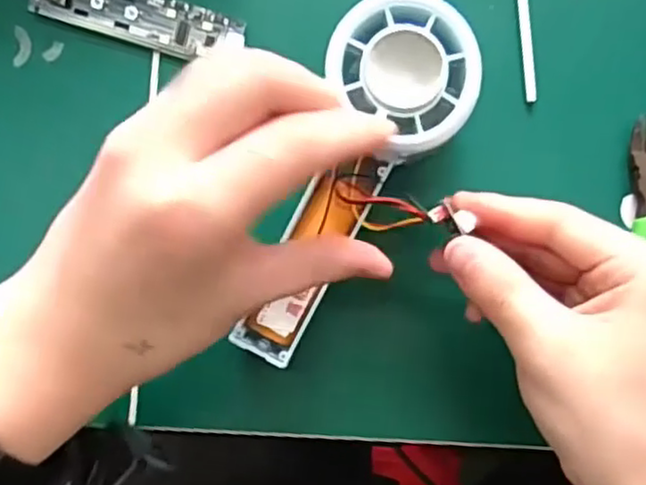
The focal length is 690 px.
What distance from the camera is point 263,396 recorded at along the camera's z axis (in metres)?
0.302

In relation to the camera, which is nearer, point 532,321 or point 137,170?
point 137,170

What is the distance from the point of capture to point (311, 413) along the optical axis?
0.300 metres

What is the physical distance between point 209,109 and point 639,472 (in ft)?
0.604

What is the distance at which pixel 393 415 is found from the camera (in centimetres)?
29.5

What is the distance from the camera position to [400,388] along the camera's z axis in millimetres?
296

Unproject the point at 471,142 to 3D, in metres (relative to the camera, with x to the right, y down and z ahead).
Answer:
(0.069, -0.045, 0.316)

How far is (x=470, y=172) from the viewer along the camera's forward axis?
1.031ft

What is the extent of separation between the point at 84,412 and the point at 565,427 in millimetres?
166

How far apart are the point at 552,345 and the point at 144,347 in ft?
0.454

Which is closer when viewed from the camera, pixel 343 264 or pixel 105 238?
pixel 105 238

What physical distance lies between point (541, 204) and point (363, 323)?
95mm

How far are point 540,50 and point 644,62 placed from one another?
50 millimetres

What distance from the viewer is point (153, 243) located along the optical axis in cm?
20.4

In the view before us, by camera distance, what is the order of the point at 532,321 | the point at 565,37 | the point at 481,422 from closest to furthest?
the point at 532,321 < the point at 481,422 < the point at 565,37

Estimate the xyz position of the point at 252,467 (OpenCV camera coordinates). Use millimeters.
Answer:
(-38, 123, 366)

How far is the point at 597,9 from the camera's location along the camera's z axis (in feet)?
1.056

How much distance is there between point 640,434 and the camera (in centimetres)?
22.0

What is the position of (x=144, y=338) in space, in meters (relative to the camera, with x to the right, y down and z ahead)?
(-0.057, 0.032, 0.228)

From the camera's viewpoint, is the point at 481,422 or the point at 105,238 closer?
the point at 105,238

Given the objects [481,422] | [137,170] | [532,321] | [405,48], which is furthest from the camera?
[481,422]

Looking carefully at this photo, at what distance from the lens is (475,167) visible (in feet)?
1.033

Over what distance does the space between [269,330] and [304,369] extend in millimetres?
32
